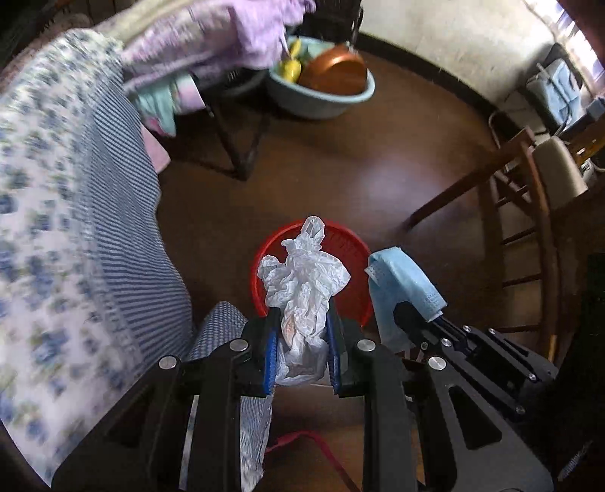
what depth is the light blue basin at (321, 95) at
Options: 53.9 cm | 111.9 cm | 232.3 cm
53.9 cm
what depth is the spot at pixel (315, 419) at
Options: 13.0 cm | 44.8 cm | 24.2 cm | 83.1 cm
44.8 cm
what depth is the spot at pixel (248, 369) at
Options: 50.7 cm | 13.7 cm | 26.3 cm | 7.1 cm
7.1 cm
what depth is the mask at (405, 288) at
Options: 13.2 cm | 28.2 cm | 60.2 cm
13.2 cm
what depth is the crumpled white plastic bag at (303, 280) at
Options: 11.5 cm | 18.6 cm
11.5 cm
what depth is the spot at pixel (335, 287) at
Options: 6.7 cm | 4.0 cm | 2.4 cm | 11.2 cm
11.2 cm
